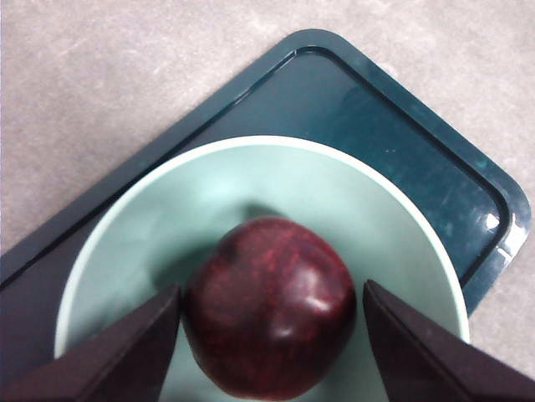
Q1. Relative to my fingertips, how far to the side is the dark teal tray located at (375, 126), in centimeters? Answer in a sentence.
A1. Seen from the wrist camera, the dark teal tray located at (375, 126) is offset from the fingertips by 5.4 cm right.

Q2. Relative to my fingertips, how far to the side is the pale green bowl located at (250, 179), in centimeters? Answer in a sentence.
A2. Seen from the wrist camera, the pale green bowl located at (250, 179) is offset from the fingertips by 1.0 cm left.

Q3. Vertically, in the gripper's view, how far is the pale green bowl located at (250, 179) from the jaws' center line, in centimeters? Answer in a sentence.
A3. Viewed through the wrist-mounted camera, the pale green bowl located at (250, 179) is displaced vertically from the gripper's boresight by 2.6 cm up.

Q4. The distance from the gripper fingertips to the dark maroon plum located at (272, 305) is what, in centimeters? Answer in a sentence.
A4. The straight-line distance between the gripper tips and the dark maroon plum located at (272, 305) is 2.0 cm.

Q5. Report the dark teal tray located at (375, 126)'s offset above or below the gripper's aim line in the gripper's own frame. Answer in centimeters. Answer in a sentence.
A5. The TCP, moving up or down in the tool frame to center on the dark teal tray located at (375, 126), needs to go 3.7 cm up.

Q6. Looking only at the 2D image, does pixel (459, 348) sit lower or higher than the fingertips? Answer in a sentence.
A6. Pixel (459, 348) is lower in the 2D image.

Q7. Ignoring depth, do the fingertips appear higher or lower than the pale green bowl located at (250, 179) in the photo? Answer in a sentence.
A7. The fingertips are lower in the photo.

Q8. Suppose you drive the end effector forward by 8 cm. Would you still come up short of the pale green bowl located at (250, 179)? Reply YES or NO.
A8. NO.

